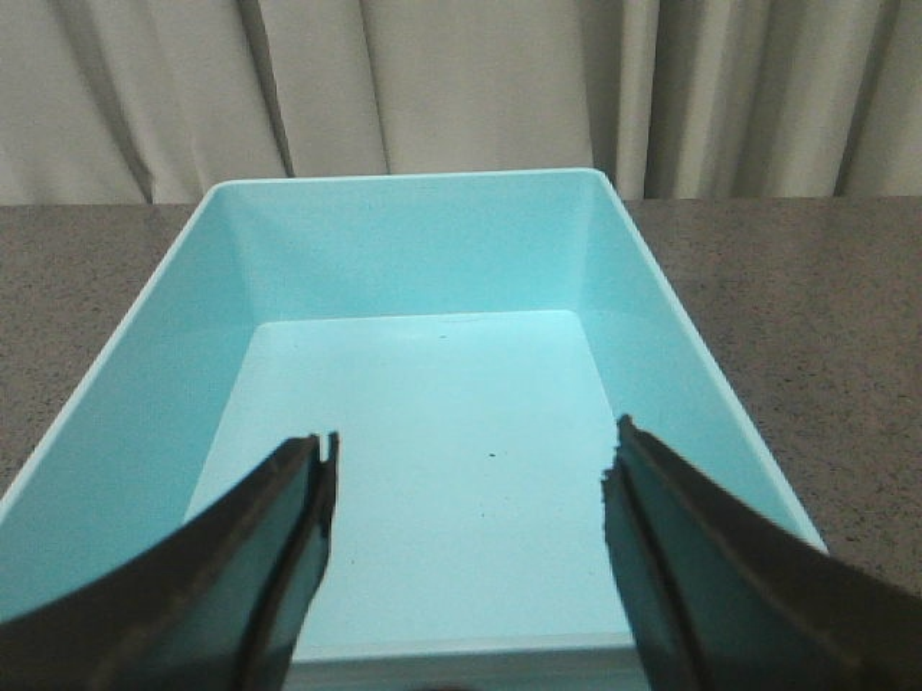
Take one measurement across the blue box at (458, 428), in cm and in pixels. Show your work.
Physical span: about 23.7 cm
Edges: (51, 428), (754, 428)
Apparent span = 754 - 51 = 703 px
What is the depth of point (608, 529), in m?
0.114
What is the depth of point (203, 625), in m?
0.071
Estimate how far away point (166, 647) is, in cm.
6.4
